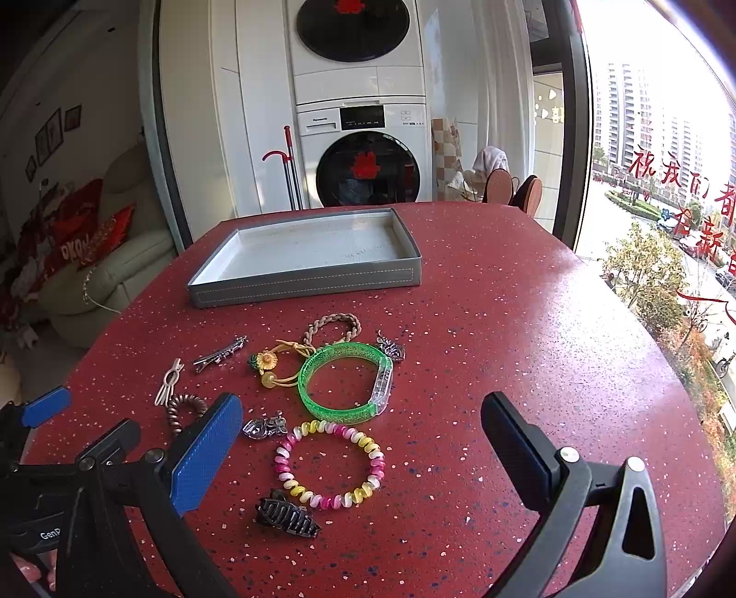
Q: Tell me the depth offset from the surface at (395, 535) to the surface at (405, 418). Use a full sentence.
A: The surface at (405, 418) sits deeper in the scene than the surface at (395, 535), by 6.7 centimetres.
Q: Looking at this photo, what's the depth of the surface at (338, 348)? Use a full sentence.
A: By my estimate, the surface at (338, 348) is 24.3 centimetres from the camera.
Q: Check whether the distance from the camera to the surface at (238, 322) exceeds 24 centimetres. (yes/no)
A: yes
